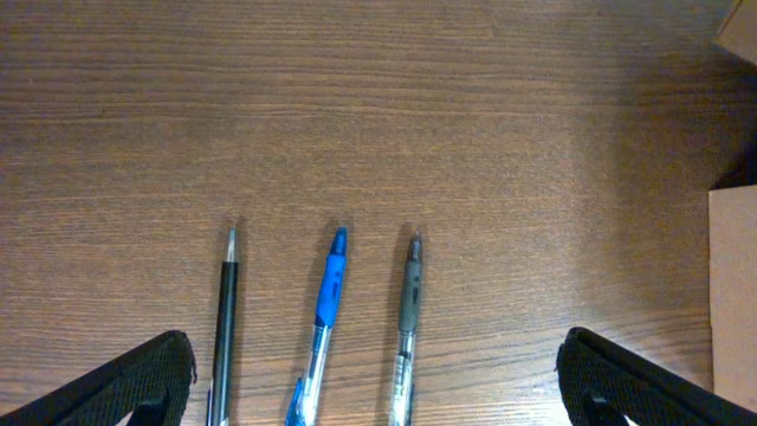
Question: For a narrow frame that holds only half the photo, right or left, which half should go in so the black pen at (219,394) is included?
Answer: Left

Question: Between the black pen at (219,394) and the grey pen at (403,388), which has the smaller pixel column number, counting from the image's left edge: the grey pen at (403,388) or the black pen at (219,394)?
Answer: The black pen

